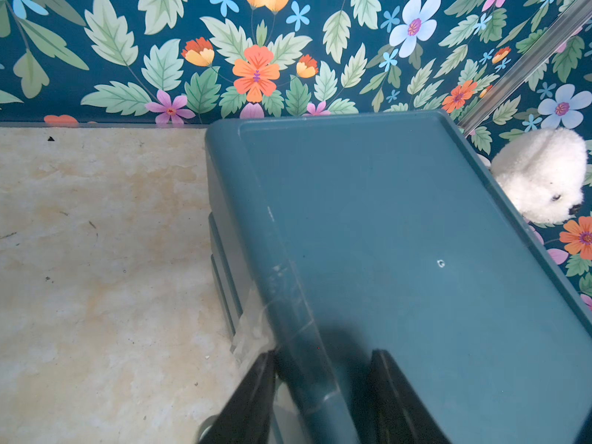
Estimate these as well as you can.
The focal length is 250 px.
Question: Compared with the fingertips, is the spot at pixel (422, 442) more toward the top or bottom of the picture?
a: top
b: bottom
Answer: b

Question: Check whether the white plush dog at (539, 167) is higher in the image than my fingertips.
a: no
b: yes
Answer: b

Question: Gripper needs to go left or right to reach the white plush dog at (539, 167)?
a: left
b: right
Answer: b

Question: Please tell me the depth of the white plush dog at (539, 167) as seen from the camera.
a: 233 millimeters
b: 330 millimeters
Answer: b

